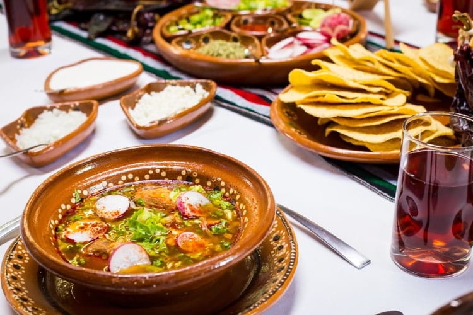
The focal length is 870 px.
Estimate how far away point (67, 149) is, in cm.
105.4
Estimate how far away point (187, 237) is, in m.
0.82
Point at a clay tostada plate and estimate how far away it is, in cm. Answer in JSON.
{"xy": [331, 143], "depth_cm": 104.5}
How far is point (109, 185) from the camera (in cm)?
89.0
